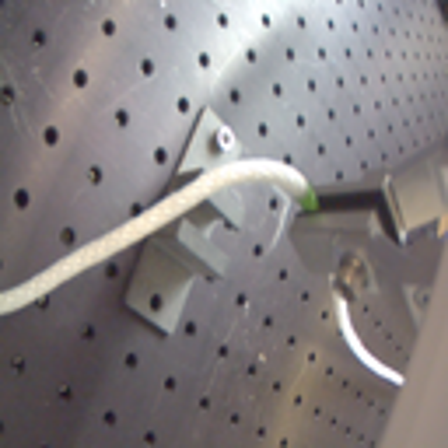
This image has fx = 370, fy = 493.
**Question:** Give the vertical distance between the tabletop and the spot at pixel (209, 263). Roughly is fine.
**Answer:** Measured up from the tabletop, the spot at pixel (209, 263) is at 3 cm.

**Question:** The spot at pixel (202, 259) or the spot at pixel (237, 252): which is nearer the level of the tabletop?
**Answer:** The one that's lower is the spot at pixel (237, 252).

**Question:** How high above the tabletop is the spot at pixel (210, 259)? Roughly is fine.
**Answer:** Measured up from the tabletop, the spot at pixel (210, 259) is at 3 cm.

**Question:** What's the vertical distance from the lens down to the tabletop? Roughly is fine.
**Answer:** The camera is 17 cm above the tabletop.

